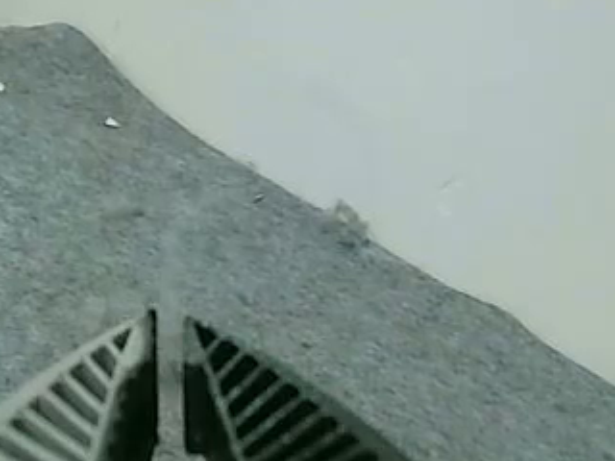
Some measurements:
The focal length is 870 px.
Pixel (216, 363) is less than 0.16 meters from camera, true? Yes
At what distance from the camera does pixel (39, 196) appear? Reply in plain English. It's about 0.342 meters away.
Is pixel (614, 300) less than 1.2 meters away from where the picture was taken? Yes
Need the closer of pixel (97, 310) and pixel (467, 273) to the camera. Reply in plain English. Pixel (97, 310) is closer.
